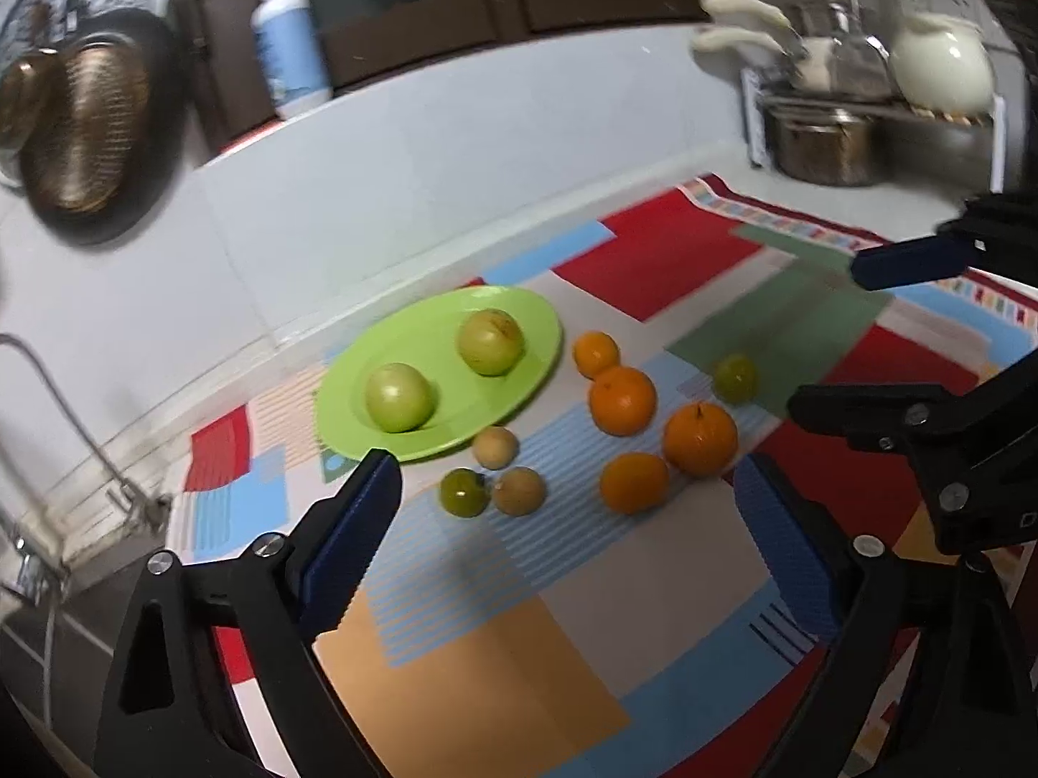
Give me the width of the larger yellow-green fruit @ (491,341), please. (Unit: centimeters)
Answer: Something like 4.7 cm.
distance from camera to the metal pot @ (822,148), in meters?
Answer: It's about 0.506 m away.
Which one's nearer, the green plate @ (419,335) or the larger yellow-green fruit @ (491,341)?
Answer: The larger yellow-green fruit sits closer.
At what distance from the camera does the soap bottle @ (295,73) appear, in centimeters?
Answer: Estimated at 31.0 cm.
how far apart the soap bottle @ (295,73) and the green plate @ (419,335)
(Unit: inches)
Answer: ~11.6 in
